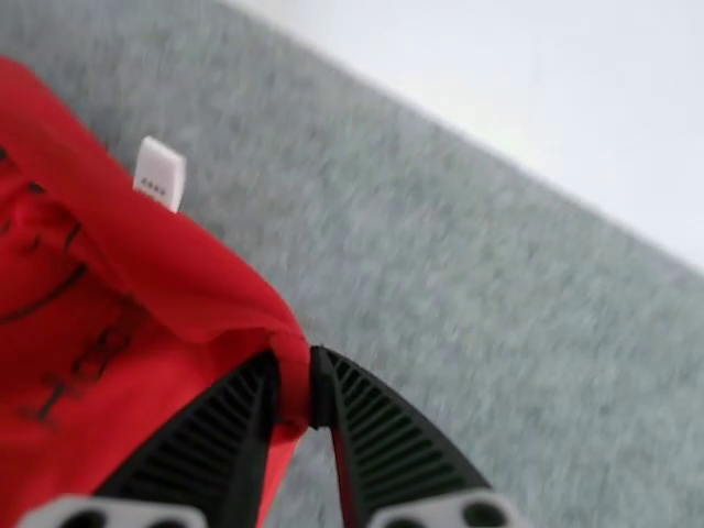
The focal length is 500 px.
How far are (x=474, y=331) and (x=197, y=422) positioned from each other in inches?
8.43

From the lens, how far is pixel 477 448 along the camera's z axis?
25.2 cm

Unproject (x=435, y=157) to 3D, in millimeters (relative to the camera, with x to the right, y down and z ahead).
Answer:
(62, -69, 342)

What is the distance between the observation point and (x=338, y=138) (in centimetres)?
32.6

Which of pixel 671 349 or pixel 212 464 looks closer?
pixel 212 464

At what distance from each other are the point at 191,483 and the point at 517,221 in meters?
0.300

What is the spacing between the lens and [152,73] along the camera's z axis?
30.5 cm

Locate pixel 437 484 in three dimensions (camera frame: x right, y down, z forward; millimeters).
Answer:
(15, 37, 82)

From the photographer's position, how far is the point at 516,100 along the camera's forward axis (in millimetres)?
359

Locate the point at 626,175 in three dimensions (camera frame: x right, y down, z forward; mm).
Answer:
(209, -62, 371)

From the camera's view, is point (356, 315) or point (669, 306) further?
point (669, 306)

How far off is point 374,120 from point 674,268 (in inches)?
9.66

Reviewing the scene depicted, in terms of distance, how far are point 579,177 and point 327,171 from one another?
20.4 centimetres

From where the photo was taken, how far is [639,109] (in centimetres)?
33.6

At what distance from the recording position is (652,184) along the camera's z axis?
37.0 cm

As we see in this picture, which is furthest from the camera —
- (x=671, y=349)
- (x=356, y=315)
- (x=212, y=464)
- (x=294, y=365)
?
(x=671, y=349)

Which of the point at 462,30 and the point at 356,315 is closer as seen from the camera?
the point at 356,315

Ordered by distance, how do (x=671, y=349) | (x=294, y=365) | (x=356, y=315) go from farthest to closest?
(x=671, y=349) → (x=356, y=315) → (x=294, y=365)

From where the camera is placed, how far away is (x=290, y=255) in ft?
0.897

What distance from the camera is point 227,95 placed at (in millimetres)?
315

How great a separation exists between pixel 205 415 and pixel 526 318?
0.802ft

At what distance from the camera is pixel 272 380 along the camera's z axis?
4.59 inches

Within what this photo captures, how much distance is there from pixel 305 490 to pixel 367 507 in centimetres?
15.3
